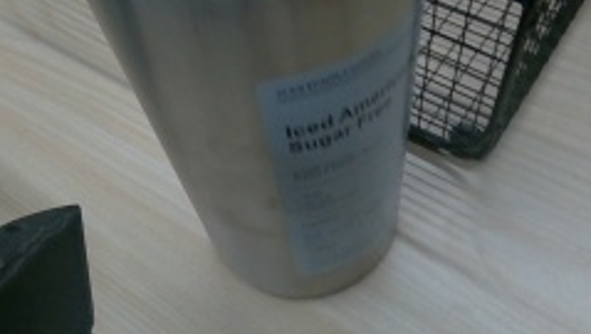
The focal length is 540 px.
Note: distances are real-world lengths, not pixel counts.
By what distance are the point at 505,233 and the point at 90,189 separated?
0.203 meters

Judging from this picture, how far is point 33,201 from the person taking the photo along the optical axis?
0.275 meters

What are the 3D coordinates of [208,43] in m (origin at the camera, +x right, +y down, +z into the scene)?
(-0.019, -0.027, 0.118)

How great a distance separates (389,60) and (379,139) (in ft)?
0.094

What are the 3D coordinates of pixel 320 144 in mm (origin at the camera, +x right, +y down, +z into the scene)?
(7, -6, 148)

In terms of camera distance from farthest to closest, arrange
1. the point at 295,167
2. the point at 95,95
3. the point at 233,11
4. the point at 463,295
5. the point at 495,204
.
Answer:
the point at 95,95 → the point at 495,204 → the point at 463,295 → the point at 295,167 → the point at 233,11

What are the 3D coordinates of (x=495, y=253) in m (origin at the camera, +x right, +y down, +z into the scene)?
(0.087, 0.038, 0.232)

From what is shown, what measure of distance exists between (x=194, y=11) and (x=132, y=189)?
0.583 ft

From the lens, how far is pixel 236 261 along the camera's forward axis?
0.217 meters

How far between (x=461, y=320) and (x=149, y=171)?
166 mm

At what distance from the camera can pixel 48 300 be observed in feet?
0.239

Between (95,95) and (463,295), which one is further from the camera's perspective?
(95,95)

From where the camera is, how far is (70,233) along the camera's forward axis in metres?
0.079

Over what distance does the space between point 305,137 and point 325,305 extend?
0.351 feet

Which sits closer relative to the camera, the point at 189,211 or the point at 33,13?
the point at 189,211

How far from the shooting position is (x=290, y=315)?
22.6 centimetres

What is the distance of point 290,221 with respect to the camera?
17.7 centimetres

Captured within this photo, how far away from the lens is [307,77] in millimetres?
128

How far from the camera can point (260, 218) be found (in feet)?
0.580

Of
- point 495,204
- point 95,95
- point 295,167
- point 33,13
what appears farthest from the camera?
point 33,13

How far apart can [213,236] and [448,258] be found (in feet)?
0.336

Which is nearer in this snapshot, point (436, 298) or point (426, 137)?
point (436, 298)

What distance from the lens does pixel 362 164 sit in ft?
0.536
